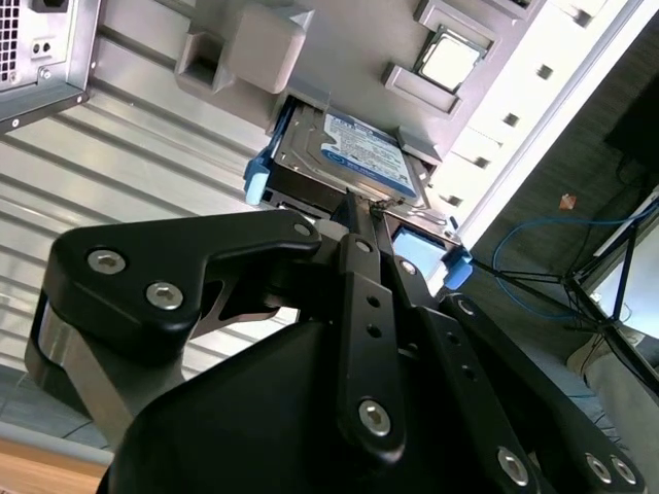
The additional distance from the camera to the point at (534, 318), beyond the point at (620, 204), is 24 cm.
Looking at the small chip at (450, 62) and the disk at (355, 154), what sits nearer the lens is the disk.
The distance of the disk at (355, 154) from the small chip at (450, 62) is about 11 cm.
